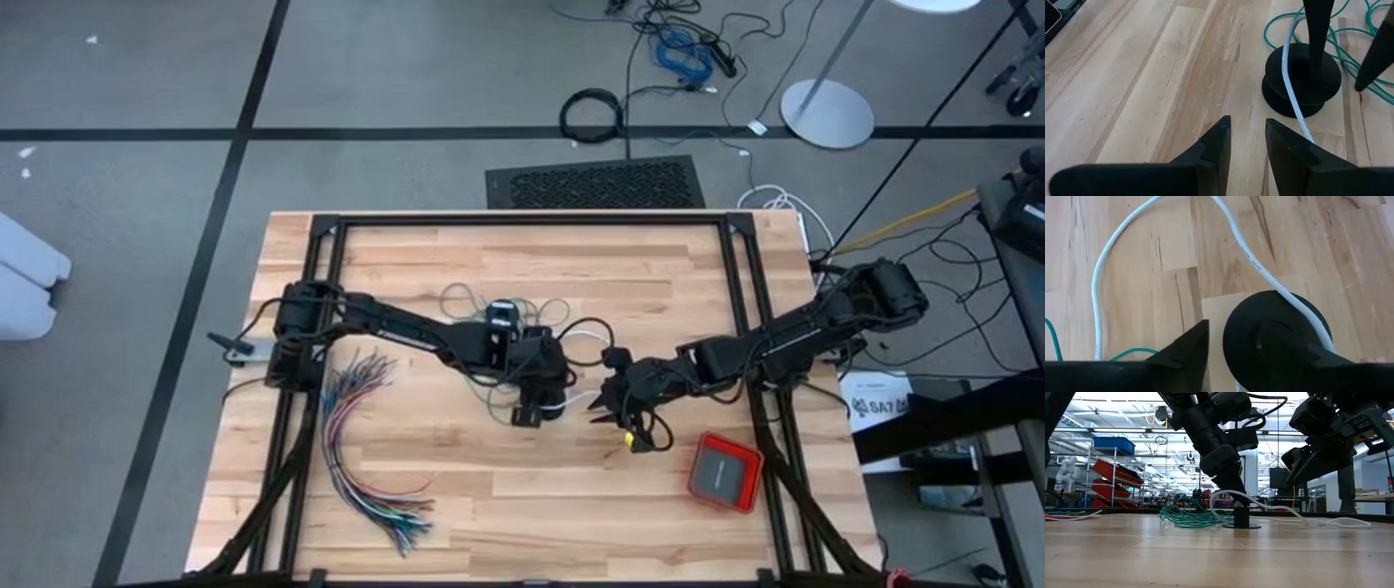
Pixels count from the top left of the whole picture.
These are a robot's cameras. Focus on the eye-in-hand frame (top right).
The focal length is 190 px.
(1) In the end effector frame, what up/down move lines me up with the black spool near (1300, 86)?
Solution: up 0.1 in
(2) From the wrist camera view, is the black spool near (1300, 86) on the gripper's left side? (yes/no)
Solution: no
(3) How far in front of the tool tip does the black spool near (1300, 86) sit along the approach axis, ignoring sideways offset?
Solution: 2.4 in
